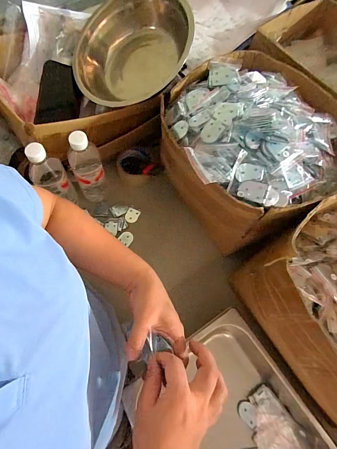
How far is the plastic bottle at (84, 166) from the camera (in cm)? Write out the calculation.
Opposite edges: (77, 130), (95, 202)
Actual size ~ 16.1 cm
Apparent size = sqrt((95 - 77)**2 + (202 - 130)**2) = 74 px
Focal length ~ 260 px
Distance from the camera = focal length * actual size / apparent size = 260 * 16.1 / 74 = 56.6 cm
